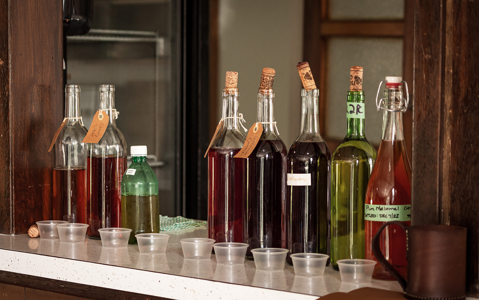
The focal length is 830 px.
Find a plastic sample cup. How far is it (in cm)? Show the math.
Pixel: (309, 264)
Opposite edges: (292, 263), (326, 264)
Span in the image = √((326 − 292)² + (264 − 263)²) = 34 px
True span ≈ 5.2 cm
Depth = focal length × true span / span in the image = 830 × 5.2 / 34 = 126.9 cm
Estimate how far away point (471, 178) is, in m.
1.21
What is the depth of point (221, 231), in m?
1.44
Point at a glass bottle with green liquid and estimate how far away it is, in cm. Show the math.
Pixel: (351, 178)
Opposite edges: (338, 269), (358, 68)
Span in the image = √((358 − 338)² + (269 − 68)²) = 202 px
True span ≈ 32.7 cm
Depth = focal length × true span / span in the image = 830 × 32.7 / 202 = 134.4 cm
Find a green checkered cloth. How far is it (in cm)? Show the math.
Pixel: (177, 222)
Opposite edges: (159, 222), (206, 222)
Span in the image = 206 − 159 = 47 px
True span ≈ 10.3 cm
Depth = focal length × true span / span in the image = 830 × 10.3 / 47 = 181.9 cm
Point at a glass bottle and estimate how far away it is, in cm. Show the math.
Pixel: (390, 184)
Opposite edges: (386, 279), (395, 76)
Span in the image = √((395 − 386)² + (279 − 76)²) = 203 px
True span ≈ 31.9 cm
Depth = focal length × true span / span in the image = 830 × 31.9 / 203 = 130.4 cm
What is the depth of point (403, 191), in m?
1.31
